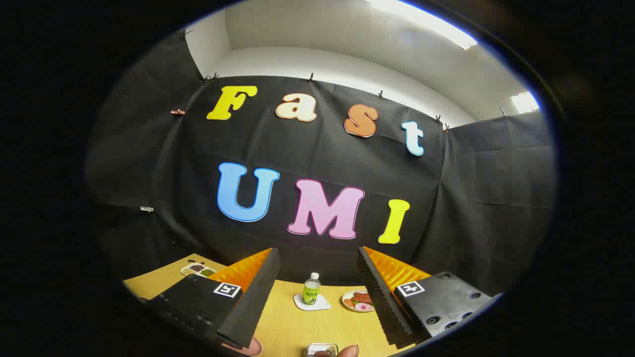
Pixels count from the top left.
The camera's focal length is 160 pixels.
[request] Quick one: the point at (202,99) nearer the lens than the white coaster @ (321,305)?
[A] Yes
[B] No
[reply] B
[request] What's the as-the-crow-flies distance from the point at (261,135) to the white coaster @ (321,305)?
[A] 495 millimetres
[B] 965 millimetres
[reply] B
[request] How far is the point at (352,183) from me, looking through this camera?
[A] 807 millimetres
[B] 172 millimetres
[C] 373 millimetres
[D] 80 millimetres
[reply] A
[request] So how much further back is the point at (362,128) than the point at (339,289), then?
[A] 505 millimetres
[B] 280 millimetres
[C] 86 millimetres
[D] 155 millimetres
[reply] D
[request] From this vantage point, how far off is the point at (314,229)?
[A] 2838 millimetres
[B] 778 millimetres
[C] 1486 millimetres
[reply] B
